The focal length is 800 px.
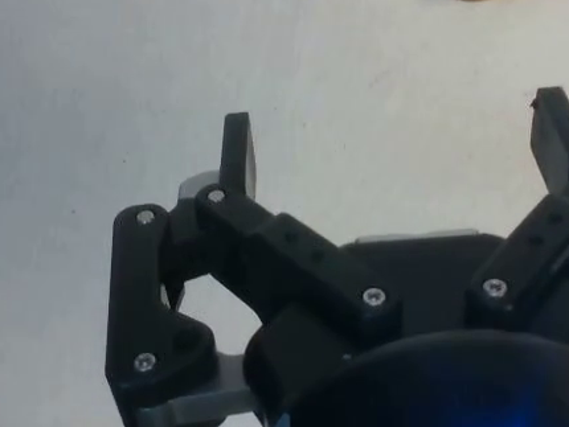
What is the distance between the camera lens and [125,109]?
447mm

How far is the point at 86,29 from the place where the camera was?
0.42m

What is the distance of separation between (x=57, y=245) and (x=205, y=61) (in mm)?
160

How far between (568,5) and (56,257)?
13.10 inches

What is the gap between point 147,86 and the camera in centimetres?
43.9

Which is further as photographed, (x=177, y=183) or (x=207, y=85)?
(x=177, y=183)

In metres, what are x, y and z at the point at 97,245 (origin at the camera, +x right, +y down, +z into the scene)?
(-0.118, 0.020, 0.506)

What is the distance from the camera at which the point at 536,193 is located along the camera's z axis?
0.49 metres

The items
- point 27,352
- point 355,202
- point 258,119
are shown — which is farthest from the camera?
point 27,352

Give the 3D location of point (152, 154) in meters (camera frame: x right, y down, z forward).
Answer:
(-0.076, -0.034, 0.465)

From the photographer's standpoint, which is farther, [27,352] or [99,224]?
[27,352]

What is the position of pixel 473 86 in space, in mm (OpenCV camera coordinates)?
(104, -70, 445)

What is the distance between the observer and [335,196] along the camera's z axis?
0.49 meters

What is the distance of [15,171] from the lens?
47.0 centimetres

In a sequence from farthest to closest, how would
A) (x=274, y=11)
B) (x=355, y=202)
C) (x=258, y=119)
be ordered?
(x=355, y=202) → (x=258, y=119) → (x=274, y=11)

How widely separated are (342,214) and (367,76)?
96 mm

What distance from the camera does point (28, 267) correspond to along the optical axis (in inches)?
20.28

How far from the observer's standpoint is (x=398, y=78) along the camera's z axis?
1.444ft

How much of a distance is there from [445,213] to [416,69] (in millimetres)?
104

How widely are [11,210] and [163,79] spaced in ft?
0.43

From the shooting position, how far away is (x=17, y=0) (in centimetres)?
40.8

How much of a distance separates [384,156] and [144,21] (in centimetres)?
15.6
